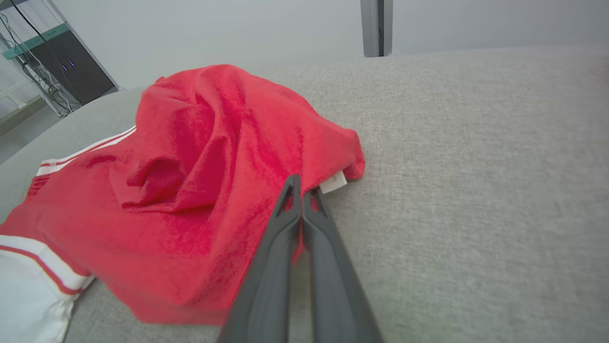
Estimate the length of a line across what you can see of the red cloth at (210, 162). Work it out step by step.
True size ≈ 14.8 cm
Edges: (100, 279), (283, 86)
Size in pixels = sqrt((283 - 100)^2 + (279 - 86)^2) = 266 px
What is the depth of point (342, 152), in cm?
11.8
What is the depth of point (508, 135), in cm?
14.4
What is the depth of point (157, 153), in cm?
12.4
